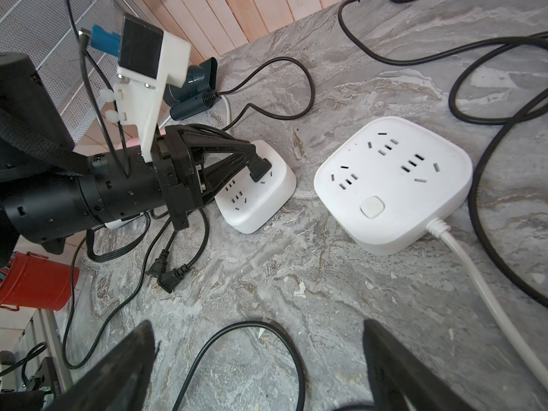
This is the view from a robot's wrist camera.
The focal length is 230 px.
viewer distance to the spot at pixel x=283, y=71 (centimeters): 41
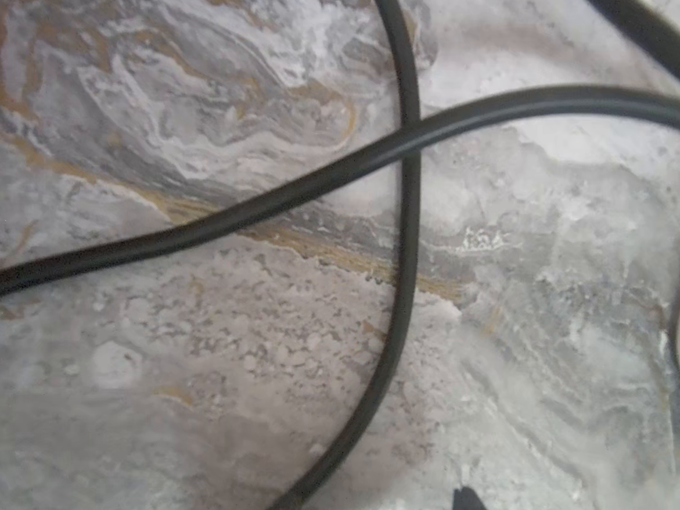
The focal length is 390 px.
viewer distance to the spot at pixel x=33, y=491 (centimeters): 9
